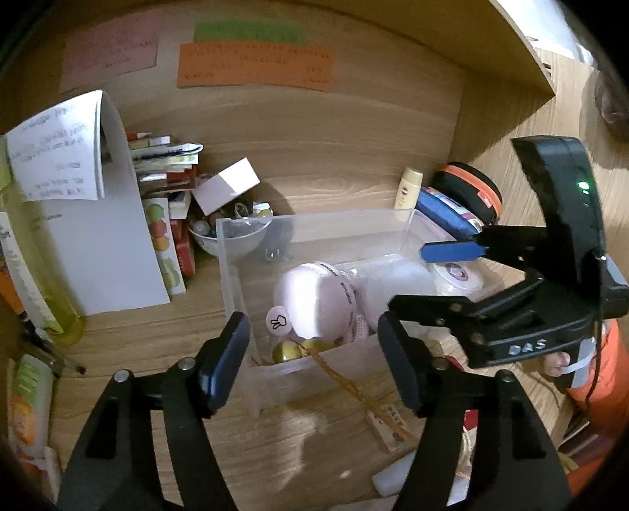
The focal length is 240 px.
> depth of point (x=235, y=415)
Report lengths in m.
0.146 m
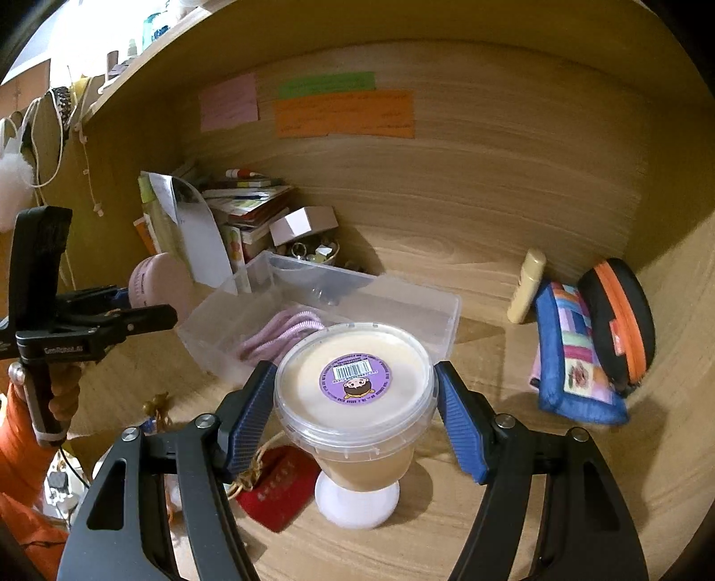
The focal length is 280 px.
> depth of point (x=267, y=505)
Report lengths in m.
0.167 m
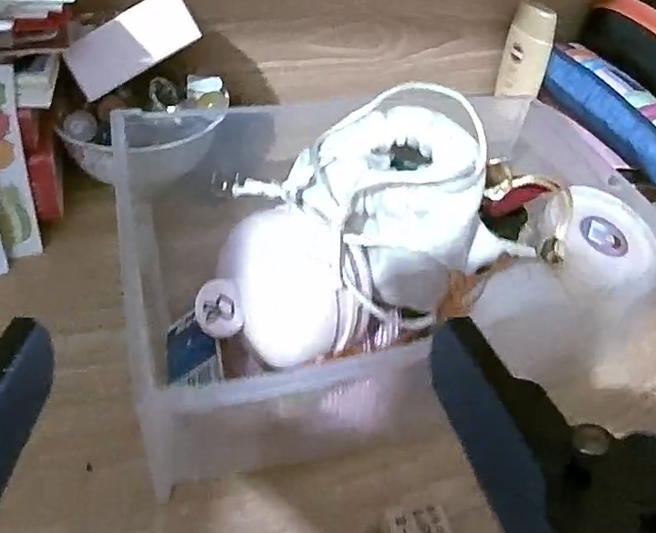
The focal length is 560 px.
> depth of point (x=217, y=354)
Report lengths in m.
0.209 m
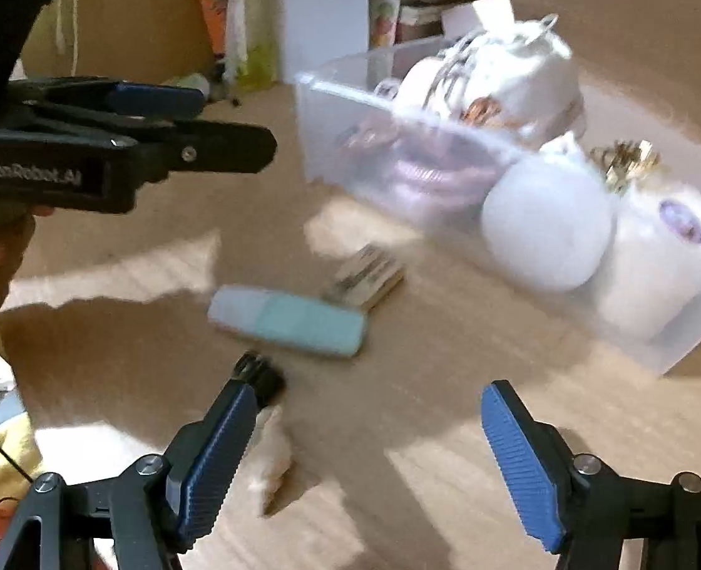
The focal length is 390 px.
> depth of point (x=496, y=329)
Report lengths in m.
0.174 m
